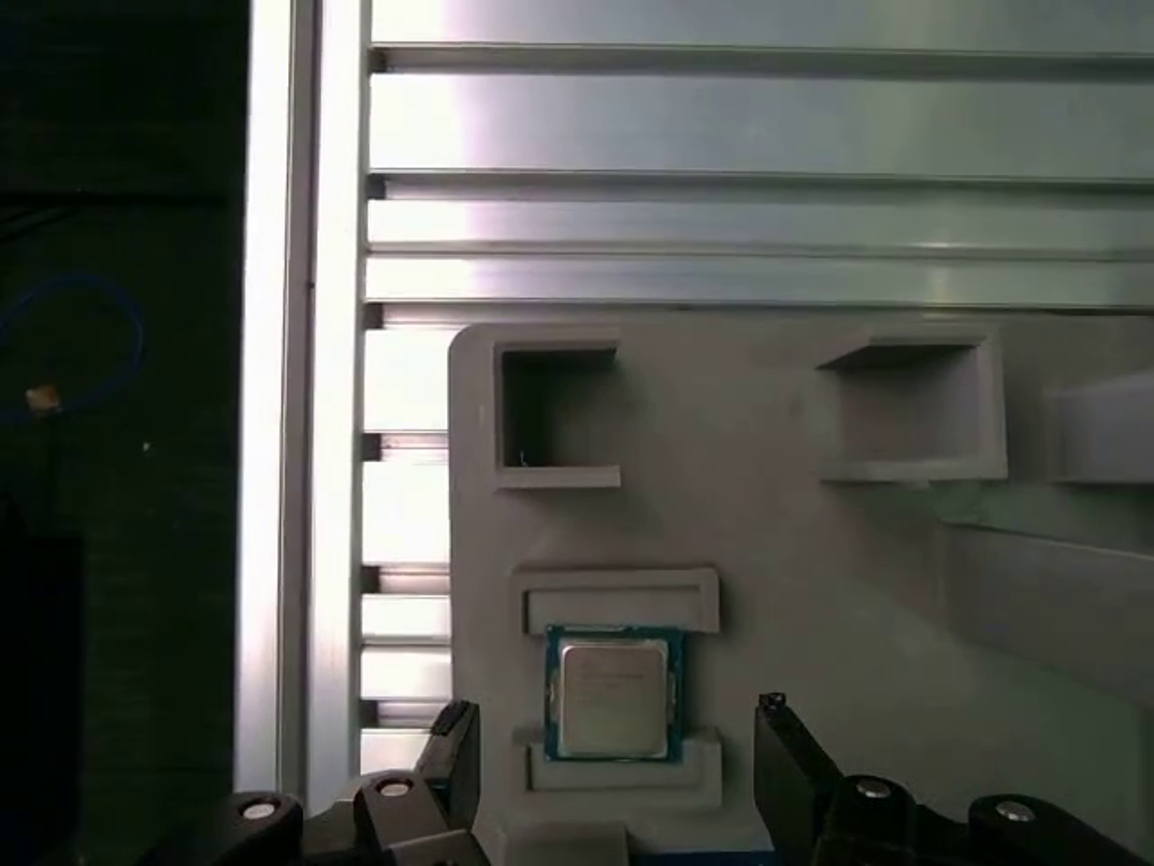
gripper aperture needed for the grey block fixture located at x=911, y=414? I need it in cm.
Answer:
Roughly 4.9 centimetres.
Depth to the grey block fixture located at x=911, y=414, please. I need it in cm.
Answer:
20.6 centimetres, roughly.
